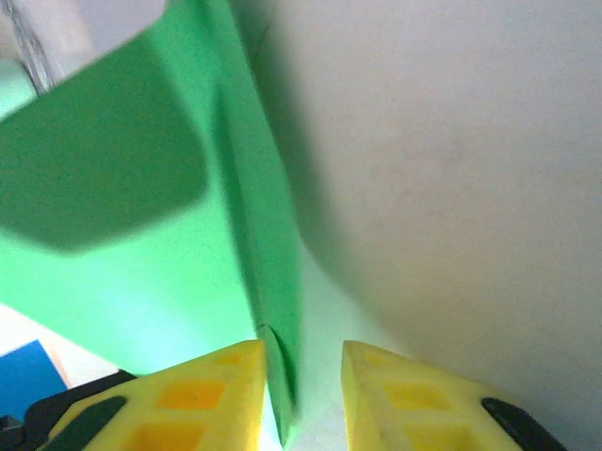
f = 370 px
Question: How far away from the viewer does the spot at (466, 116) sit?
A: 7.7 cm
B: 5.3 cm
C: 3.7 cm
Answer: B

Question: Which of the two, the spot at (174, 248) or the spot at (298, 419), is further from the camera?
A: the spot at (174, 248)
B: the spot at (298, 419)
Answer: B

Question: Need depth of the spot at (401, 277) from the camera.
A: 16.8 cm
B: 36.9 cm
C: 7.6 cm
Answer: C

